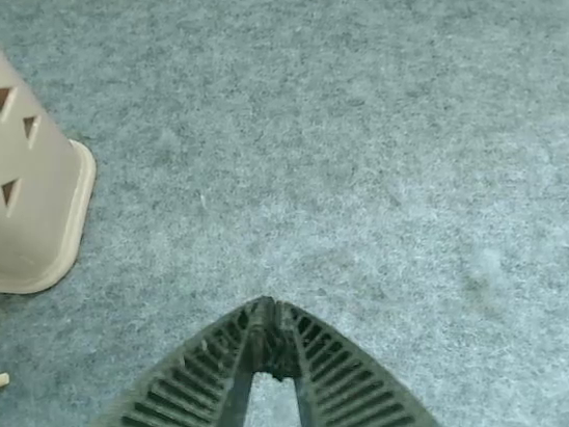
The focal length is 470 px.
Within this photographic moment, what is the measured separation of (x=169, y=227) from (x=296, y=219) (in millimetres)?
55

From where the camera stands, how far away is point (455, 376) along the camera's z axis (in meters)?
0.17

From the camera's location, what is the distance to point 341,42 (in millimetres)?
245

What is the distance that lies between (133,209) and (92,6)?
0.423ft

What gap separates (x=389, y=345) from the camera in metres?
0.18

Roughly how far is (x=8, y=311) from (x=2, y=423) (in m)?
0.04

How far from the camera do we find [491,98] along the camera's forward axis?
226mm

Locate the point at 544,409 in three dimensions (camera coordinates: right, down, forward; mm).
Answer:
(94, 71, 165)

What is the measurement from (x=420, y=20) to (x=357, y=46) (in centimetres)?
3.8

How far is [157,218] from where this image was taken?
0.21 meters

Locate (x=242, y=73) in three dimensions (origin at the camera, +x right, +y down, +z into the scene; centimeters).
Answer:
(-2.1, -7.1, 23.9)

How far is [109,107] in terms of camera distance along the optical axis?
0.23 meters

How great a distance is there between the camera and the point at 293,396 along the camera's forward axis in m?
0.17

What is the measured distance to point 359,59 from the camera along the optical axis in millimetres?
239

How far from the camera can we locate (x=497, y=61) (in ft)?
0.77

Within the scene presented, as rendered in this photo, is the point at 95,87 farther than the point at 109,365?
Yes

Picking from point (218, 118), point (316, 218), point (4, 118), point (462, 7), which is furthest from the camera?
point (462, 7)

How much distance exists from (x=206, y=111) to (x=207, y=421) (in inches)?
6.76

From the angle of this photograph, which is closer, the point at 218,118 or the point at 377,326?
the point at 377,326

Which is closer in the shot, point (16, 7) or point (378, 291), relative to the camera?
point (378, 291)

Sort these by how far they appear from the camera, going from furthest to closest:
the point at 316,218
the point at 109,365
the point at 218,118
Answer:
the point at 218,118 > the point at 316,218 > the point at 109,365

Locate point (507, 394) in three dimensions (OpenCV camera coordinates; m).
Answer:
(0.082, 0.066, 0.168)

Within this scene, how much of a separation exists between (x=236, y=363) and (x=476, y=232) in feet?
0.45
